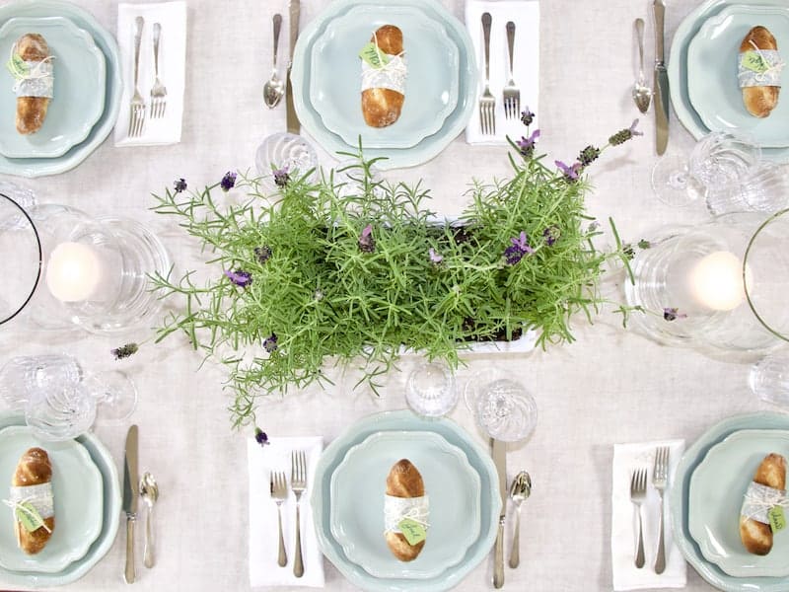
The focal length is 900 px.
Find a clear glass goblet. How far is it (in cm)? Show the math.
Location: (705, 169)
Opposite edges: (654, 189), (758, 146)
Apparent size = √((758 − 654)² + (189 − 146)²) = 113 px
Physical size ≈ 16.7 cm
Distance = focal length × physical size ÷ apparent size = 900 × 16.7 ÷ 113 = 133.0 cm
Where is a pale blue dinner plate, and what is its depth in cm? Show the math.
Location: (440, 492)
Opposite edges: (329, 498), (479, 504)
Apparent size = √((479 − 329)² + (504 − 498)²) = 150 px
Physical size ≈ 22.1 cm
Distance = focal length × physical size ÷ apparent size = 900 × 22.1 ÷ 150 = 132.6 cm
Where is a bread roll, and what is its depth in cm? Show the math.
Location: (25, 480)
Opposite edges: (33, 448), (33, 554)
Apparent size = 554 − 448 = 106 px
Physical size ≈ 15.4 cm
Distance = focal length × physical size ÷ apparent size = 900 × 15.4 ÷ 106 = 130.8 cm
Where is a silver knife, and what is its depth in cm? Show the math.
Location: (131, 500)
Opposite edges: (129, 583), (133, 425)
Apparent size = √((133 − 129)² + (583 − 425)²) = 158 px
Physical size ≈ 23.5 cm
Distance = focal length × physical size ÷ apparent size = 900 × 23.5 ÷ 158 = 133.9 cm
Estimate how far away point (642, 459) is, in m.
1.33
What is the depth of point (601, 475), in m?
1.34
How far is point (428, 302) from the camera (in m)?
1.13
